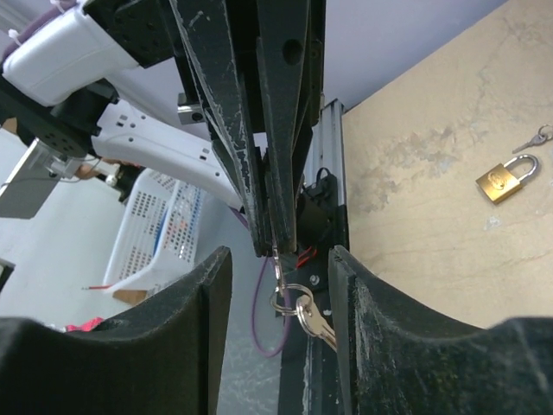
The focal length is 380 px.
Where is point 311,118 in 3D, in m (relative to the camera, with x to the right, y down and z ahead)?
(0.018, -0.046, 0.198)

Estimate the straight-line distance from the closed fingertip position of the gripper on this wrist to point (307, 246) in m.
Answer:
0.404

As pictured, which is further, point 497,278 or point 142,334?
point 497,278

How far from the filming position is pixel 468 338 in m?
0.041

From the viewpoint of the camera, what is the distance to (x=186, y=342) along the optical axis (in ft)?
0.262

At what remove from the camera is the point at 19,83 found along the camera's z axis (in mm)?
377

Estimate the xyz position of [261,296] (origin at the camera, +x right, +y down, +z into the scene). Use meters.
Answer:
(-0.024, 0.141, 0.597)

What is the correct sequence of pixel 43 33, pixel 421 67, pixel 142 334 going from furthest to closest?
pixel 421 67 > pixel 43 33 > pixel 142 334

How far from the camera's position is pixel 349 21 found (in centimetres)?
60.3

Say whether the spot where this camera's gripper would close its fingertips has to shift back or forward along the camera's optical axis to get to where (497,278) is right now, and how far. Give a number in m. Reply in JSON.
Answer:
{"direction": "forward", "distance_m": 0.198}

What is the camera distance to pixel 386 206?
0.502m

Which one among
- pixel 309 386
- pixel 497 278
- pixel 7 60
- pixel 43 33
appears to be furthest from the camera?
pixel 309 386

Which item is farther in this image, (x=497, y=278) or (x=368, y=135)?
(x=368, y=135)

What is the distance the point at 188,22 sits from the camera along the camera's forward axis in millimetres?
140

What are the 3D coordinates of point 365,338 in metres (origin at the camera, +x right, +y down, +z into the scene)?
(0.021, 0.031, 0.086)

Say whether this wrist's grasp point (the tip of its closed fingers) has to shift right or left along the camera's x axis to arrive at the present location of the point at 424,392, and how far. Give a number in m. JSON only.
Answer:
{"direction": "right", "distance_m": 0.021}

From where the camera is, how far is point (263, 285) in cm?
60.4

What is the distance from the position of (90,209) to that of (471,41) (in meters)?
2.781

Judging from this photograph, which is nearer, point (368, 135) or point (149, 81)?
point (368, 135)

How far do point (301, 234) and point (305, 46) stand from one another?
1.300ft

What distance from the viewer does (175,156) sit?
449mm

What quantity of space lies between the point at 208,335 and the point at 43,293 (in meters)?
2.750

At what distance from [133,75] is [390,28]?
46.8 cm

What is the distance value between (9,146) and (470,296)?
2924 millimetres

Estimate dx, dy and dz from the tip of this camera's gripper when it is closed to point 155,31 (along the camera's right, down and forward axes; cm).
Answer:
(-8.5, -13.9, 11.2)

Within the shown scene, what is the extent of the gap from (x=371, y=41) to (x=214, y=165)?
365 mm

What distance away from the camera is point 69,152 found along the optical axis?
460mm
